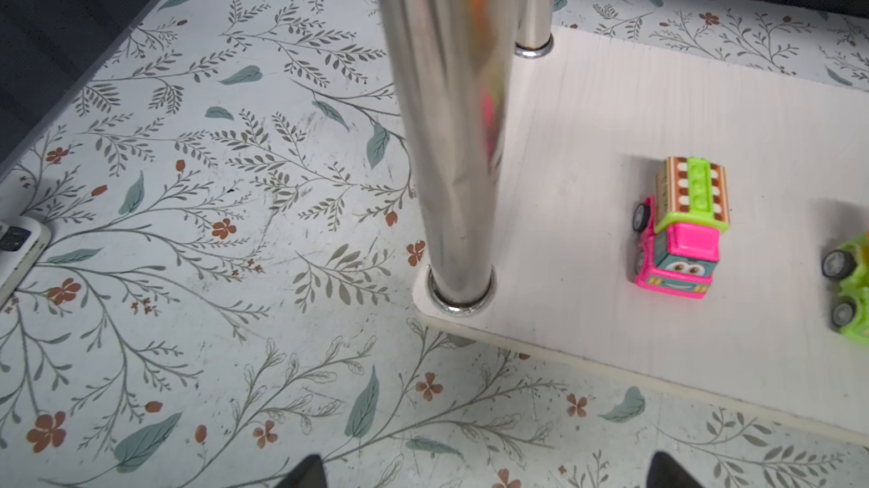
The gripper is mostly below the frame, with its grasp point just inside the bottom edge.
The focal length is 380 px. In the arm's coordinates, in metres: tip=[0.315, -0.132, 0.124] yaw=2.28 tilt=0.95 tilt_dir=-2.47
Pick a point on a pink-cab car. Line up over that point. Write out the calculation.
Pink-cab car: pixel (683, 218)
Spot straight below the gripper: (471, 475)
Offset right in the image ≈ 0.082 m
Offset up in the image ≈ 0.084 m
Image right, in the arm's axes = (cos(yaw), sin(yaw)) = (cos(2.28), sin(2.28)) = (-0.651, 0.759)
Image up, in the arm's axes = (-sin(yaw), cos(yaw)) = (-0.759, -0.651)
Move = offset right × image right + offset up × image up = 0.082 × (-0.651, 0.759) + 0.084 × (-0.759, -0.651) = (-0.117, 0.008) m
New position = tip + move = (0.315, -0.132) + (-0.117, 0.008) = (0.198, -0.124) m
Distance to move = √((-0.117)² + 0.008²) = 0.117 m
Lined up already (within 0.02 m)? 0.117 ≥ 0.02, so no
